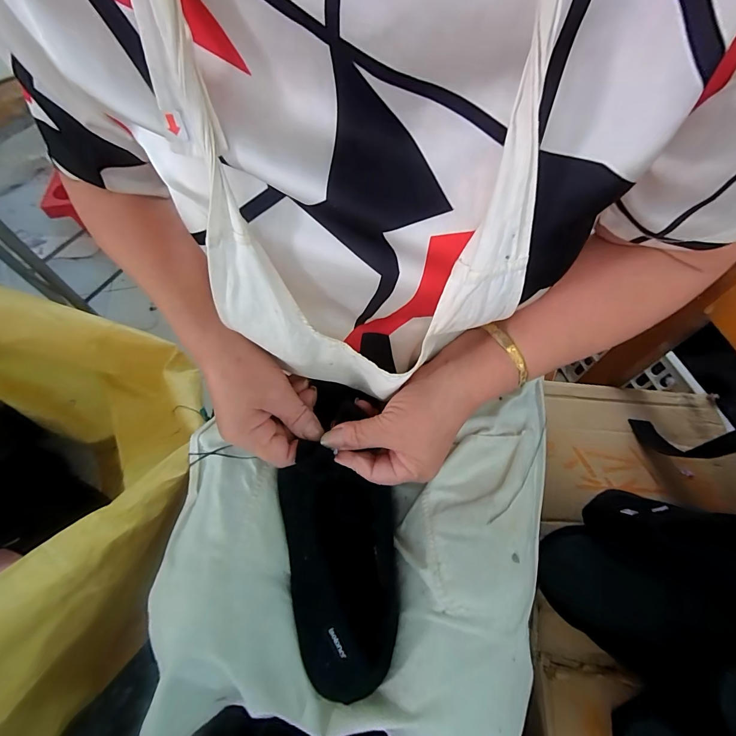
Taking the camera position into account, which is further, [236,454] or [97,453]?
[97,453]

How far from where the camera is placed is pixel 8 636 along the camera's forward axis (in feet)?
1.292

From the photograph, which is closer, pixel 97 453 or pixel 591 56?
pixel 591 56

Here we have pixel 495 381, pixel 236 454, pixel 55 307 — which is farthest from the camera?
pixel 55 307

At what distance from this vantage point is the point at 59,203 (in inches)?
43.90

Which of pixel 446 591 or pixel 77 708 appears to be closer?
pixel 446 591

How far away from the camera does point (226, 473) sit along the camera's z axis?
1.090 ft

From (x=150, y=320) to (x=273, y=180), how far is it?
1.005m

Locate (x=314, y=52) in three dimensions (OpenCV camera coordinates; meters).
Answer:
(-0.021, -0.123, 0.140)

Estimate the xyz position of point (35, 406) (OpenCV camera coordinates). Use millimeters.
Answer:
(-671, 77, 725)

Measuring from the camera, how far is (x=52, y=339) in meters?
0.613

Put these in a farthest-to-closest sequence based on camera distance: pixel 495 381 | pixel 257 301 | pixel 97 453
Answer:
1. pixel 97 453
2. pixel 495 381
3. pixel 257 301

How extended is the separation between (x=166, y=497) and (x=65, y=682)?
25.7 cm

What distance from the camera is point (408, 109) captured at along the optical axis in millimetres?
152

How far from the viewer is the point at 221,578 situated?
0.939 ft

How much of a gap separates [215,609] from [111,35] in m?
0.349

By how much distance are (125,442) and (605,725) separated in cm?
79.2

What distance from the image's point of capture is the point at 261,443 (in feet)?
0.917

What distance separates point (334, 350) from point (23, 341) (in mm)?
643

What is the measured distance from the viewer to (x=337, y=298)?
23.7 cm

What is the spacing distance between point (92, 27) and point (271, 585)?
35.5 centimetres

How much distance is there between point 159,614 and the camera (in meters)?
0.303

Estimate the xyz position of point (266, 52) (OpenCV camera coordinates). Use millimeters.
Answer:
(-42, -130, 149)
